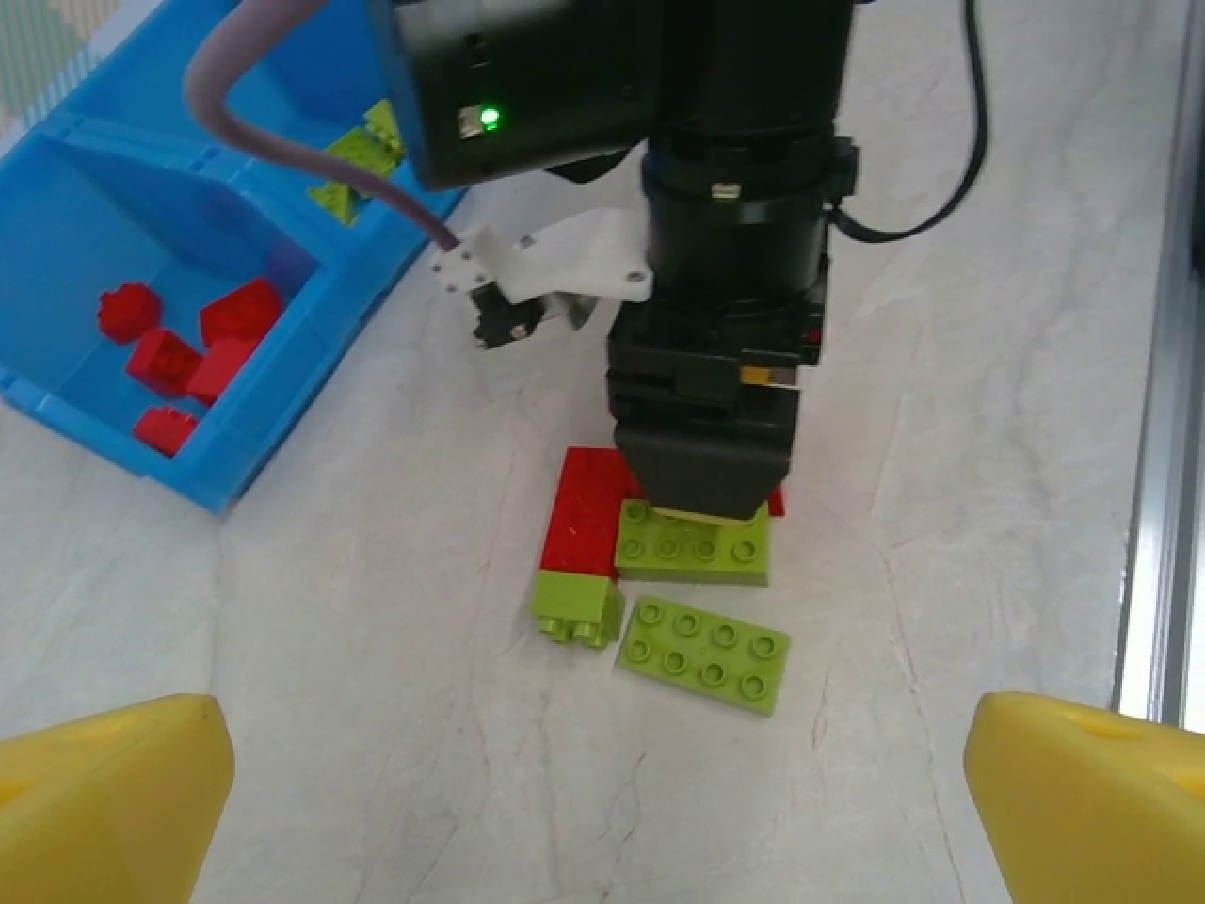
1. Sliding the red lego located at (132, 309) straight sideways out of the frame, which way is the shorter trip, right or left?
left
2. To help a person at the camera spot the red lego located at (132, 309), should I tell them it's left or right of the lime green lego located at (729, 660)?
left
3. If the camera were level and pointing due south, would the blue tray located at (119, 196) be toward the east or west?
east
